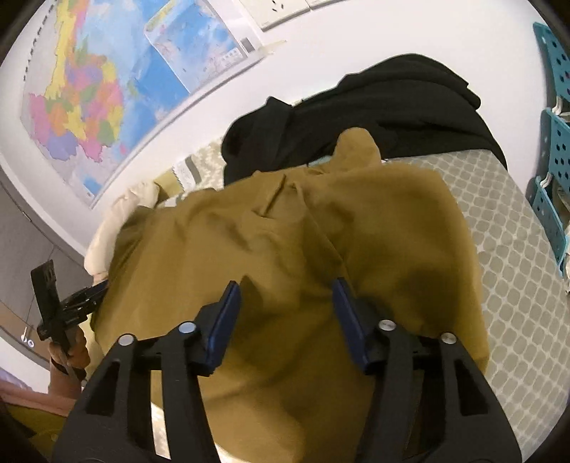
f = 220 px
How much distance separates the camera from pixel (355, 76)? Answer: 231 millimetres
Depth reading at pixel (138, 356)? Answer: 59 millimetres
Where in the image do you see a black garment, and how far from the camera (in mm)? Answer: (374, 107), 195 millimetres
